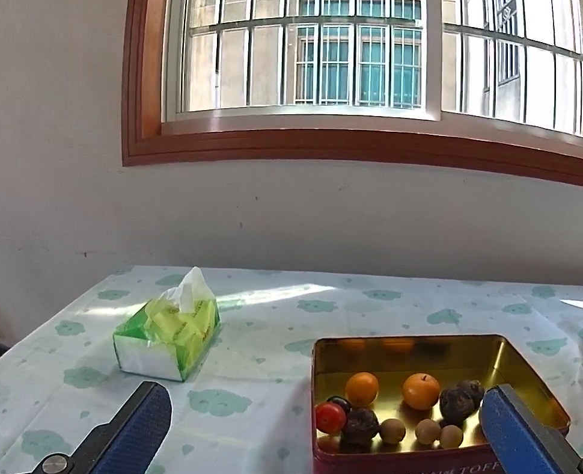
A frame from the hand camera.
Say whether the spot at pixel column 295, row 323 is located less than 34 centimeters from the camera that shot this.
no
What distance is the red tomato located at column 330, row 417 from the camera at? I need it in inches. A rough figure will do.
About 12 inches from the camera.
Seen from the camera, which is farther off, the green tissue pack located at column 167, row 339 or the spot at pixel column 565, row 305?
I think the spot at pixel column 565, row 305.
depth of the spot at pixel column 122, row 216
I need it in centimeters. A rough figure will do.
Somewhere near 93 centimeters.
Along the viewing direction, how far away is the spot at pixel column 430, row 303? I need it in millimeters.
Its depth is about 586 millimeters.
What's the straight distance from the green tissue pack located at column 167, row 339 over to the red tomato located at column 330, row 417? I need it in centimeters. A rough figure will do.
Just about 21 centimeters.
